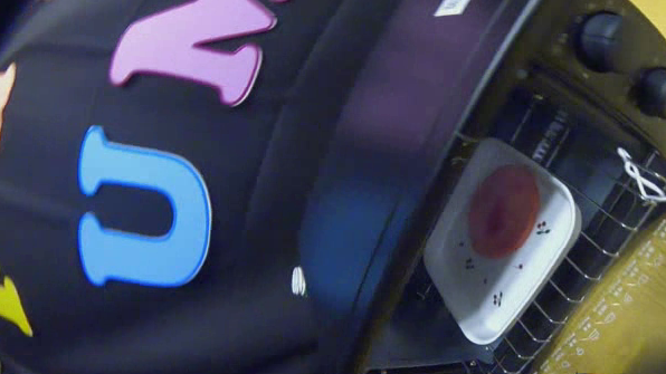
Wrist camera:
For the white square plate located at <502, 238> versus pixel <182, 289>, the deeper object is pixel <182, 289>.
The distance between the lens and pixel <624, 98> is 15cm.
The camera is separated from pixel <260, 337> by 77cm.
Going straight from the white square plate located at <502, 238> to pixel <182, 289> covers 70cm.
